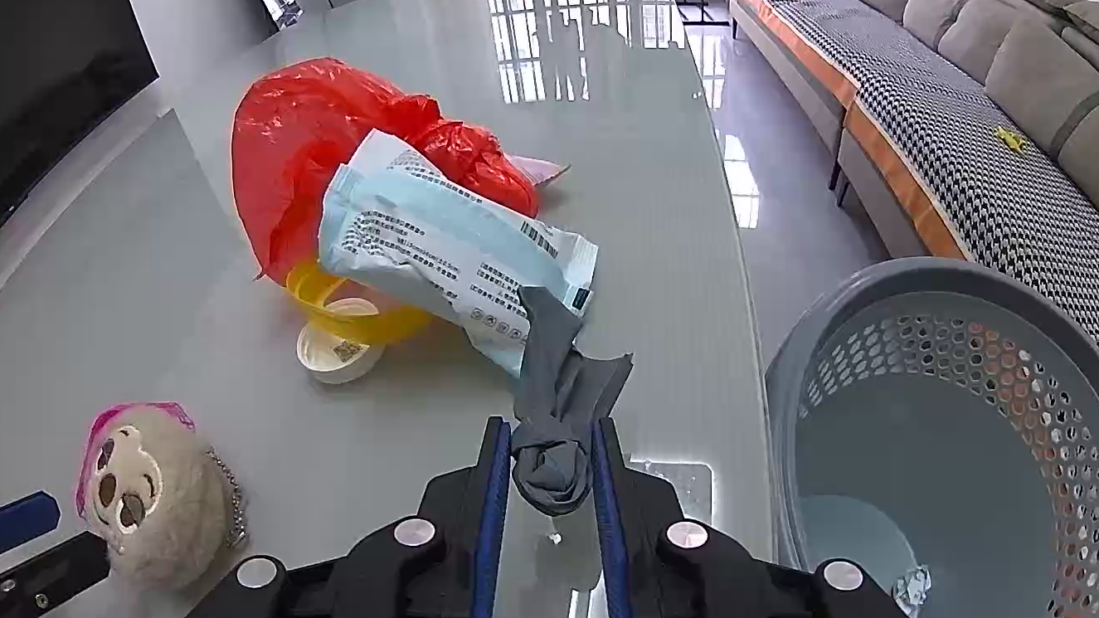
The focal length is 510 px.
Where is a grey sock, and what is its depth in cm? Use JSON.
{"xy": [559, 401], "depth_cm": 13.0}
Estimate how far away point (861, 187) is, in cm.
114.8
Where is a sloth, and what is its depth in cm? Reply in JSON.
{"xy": [148, 500], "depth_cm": 12.3}
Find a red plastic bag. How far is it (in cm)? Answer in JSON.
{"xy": [314, 152], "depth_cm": 18.3}
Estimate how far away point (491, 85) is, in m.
0.402
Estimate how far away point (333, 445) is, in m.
0.181
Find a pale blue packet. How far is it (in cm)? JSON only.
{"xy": [446, 244], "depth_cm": 17.0}
